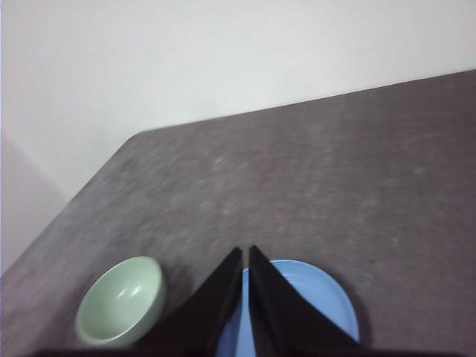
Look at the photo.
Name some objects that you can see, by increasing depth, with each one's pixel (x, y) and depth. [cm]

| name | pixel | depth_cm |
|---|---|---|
| blue plate | [317, 287] | 42.4 |
| light green cup | [127, 300] | 54.1 |

